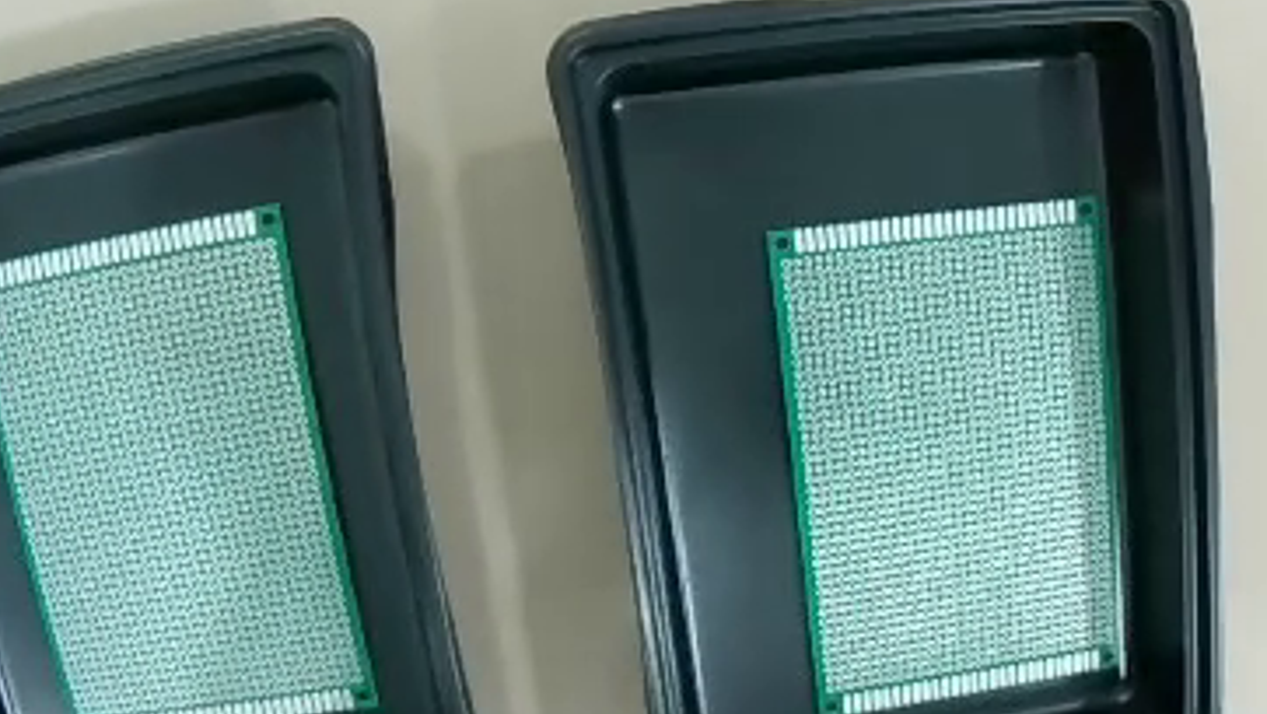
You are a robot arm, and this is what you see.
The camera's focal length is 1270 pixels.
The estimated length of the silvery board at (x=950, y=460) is 12.0 cm.
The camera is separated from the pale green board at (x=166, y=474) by 27.2 cm.
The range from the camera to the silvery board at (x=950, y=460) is 29.5 cm.
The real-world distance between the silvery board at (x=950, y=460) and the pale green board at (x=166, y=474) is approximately 18.3 cm.
